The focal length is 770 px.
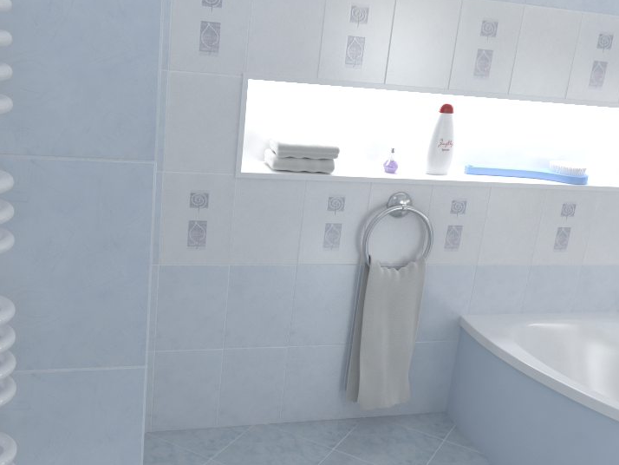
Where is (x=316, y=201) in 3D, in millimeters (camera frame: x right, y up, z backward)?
(27, 111, -2797)

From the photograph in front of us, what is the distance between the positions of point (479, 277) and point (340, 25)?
3.82ft

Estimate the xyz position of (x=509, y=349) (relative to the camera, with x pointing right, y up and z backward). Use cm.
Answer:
(74, -43, -286)

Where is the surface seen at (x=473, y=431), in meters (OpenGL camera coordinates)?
(0.65, -0.79, -3.03)

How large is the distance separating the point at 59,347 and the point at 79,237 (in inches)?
7.1

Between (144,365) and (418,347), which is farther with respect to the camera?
(418,347)

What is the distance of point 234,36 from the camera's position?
99.8 inches

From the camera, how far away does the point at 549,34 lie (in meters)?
2.88

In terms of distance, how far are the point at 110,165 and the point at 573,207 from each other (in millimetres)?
2455

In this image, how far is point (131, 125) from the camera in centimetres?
111

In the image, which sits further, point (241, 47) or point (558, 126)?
point (558, 126)

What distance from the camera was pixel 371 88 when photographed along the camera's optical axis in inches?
107

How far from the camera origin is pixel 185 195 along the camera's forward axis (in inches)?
104

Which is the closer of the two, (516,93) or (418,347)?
(516,93)

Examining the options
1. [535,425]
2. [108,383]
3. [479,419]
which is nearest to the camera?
[108,383]

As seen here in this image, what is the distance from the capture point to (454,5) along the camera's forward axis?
8.98 feet

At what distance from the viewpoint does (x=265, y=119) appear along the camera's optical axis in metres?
2.85

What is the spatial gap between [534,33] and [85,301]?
7.30 ft

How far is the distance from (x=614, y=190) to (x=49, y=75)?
267 cm

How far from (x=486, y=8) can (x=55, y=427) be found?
218 cm

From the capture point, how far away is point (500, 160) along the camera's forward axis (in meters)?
3.20

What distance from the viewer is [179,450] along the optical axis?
277 cm

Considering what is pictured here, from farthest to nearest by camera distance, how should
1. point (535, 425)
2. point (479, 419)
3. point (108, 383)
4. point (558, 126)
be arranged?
point (558, 126), point (479, 419), point (535, 425), point (108, 383)
